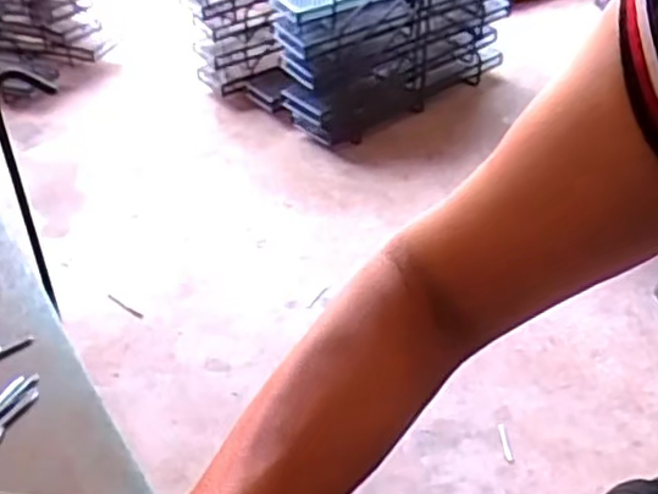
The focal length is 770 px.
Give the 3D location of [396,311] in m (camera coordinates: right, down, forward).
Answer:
(0.030, 0.029, 0.357)

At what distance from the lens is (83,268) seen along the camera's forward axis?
150.0cm

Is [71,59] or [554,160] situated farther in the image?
[71,59]

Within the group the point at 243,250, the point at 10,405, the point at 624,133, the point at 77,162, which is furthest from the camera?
the point at 77,162

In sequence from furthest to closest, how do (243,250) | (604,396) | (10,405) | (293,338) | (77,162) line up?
1. (77,162)
2. (243,250)
3. (293,338)
4. (604,396)
5. (10,405)

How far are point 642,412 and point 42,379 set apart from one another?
3.205 ft

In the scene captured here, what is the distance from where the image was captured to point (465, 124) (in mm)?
1913

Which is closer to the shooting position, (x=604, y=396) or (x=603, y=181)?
(x=603, y=181)

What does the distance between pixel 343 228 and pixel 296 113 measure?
1.108 feet

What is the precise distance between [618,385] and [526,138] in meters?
1.034

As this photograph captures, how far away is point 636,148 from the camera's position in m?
0.285

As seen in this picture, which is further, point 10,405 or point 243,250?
point 243,250

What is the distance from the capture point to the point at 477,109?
192.1cm

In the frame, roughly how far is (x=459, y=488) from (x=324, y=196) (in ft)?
2.386

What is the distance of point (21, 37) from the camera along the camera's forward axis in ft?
6.207

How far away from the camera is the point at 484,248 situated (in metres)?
0.336

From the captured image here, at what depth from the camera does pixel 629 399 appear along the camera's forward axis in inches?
48.74

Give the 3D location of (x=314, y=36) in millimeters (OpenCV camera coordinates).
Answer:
(-33, -455, 1681)

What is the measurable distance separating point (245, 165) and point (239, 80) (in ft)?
0.910

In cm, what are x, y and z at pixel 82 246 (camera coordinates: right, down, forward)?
(-51.3, -0.2, 156.2)

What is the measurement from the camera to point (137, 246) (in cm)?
157.9

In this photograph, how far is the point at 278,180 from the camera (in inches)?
66.70

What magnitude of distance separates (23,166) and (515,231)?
1.542 m
